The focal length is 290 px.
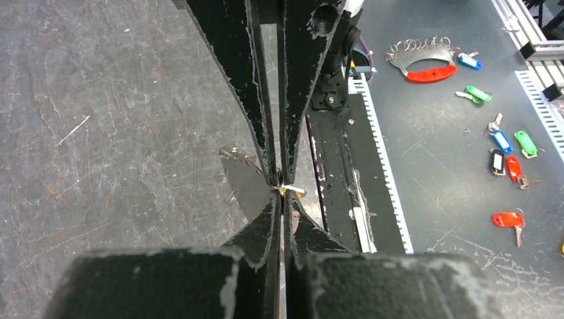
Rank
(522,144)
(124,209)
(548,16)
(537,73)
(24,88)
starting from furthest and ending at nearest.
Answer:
(548,16)
(537,73)
(522,144)
(24,88)
(124,209)

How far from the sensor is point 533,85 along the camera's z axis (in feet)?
1.954

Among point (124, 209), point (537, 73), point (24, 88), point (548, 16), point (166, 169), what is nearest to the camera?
point (124, 209)

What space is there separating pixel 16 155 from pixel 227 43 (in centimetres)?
53.5

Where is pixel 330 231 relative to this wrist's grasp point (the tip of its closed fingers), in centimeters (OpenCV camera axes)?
(7.0, 9.0, 28.9)

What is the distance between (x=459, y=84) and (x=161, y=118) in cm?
57.7

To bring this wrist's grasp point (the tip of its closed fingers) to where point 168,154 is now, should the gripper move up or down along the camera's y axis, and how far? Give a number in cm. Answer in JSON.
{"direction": "up", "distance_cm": 2.8}

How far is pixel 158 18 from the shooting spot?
1.913 feet

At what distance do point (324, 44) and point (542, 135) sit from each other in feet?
2.159

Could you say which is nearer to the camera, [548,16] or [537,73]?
[537,73]

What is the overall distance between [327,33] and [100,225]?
449mm

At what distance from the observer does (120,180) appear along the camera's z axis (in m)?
0.442

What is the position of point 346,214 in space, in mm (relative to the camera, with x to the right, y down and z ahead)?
(93, 86, 451)

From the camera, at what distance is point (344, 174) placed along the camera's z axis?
478 millimetres

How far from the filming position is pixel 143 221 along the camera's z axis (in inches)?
16.54

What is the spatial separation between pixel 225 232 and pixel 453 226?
35.9 cm

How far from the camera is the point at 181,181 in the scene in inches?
17.71

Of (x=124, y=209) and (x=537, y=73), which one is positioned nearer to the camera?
(x=124, y=209)

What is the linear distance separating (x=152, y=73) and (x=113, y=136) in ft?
0.457

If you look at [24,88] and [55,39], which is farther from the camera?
[55,39]

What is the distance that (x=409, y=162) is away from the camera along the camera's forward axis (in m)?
0.496

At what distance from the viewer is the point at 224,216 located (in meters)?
0.434

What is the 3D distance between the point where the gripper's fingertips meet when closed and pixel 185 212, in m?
0.324

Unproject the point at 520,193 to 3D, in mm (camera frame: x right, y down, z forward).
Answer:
(403, 56, 491)

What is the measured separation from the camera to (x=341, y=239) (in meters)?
0.435

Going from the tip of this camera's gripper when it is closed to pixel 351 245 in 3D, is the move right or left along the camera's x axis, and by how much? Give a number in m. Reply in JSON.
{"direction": "right", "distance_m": 0.100}

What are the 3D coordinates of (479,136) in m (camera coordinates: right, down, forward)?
(0.359, -0.044, 0.532)
